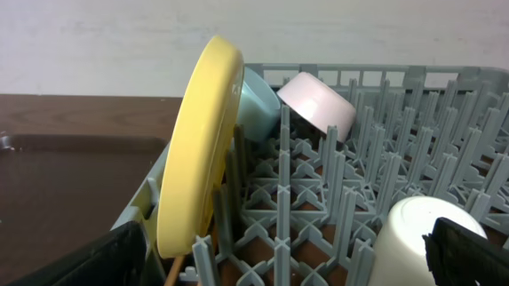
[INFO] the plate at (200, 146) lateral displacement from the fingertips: 5 centimeters to the left
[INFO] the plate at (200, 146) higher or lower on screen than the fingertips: higher
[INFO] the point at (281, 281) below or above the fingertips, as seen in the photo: below
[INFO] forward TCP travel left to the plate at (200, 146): 8 centimeters
